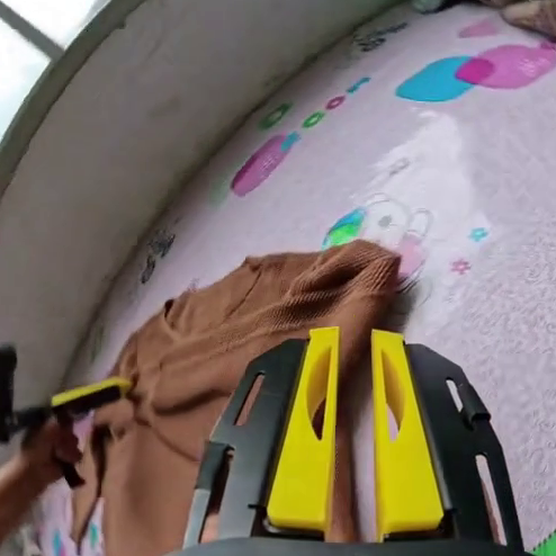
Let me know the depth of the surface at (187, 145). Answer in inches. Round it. 33
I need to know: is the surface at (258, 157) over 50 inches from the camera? no
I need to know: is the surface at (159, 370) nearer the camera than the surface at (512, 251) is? no
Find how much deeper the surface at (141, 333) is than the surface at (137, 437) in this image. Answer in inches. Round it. 6
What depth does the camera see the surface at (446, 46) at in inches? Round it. 17
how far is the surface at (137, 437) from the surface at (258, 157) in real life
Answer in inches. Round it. 21
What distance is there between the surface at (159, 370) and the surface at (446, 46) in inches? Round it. 28
